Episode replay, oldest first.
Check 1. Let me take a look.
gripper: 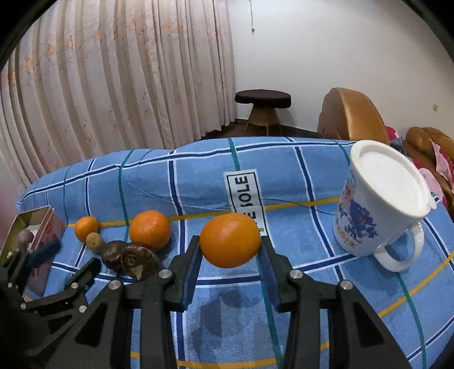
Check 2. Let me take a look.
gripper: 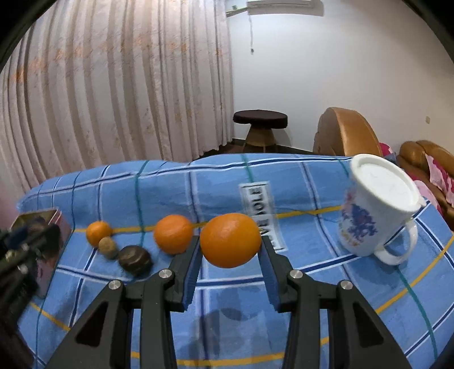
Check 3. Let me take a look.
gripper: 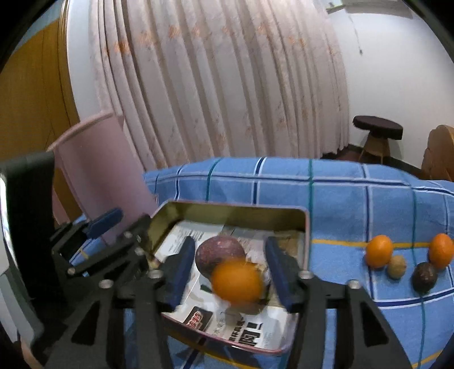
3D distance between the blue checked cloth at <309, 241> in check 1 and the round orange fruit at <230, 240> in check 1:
4.5 inches
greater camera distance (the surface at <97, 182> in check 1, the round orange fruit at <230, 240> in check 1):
The surface at <97, 182> in check 1
